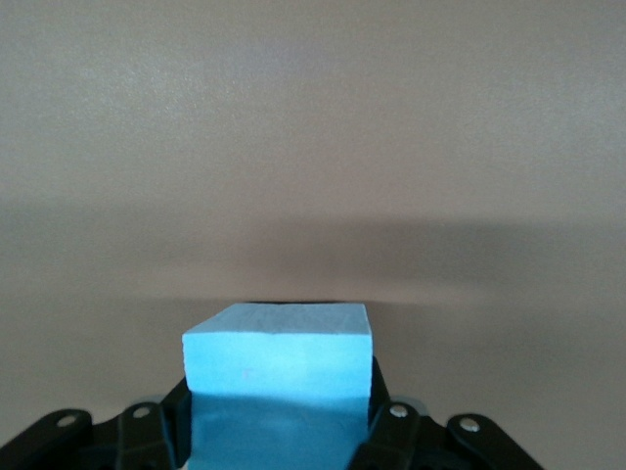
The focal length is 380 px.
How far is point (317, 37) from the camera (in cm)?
16.2
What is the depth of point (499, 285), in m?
0.182
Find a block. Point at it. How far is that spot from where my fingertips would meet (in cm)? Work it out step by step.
Where the fingertips would meet: pixel (290, 374), depth: about 16.4 cm
Block: pixel (279, 372), depth: about 12.1 cm
Forward = object depth - fingertip depth = 12.1 - 16.4 = -4.3 cm
Right of the fingertips: about -0.1 cm
Down from the fingertips: about -1.6 cm
Straight-line distance = sqrt(forward^2 + right^2 + down^2) = sqrt((-4.3)^2 + (-0.1)^2 + (-1.6)^2) = 4.6 cm
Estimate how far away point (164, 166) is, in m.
0.172
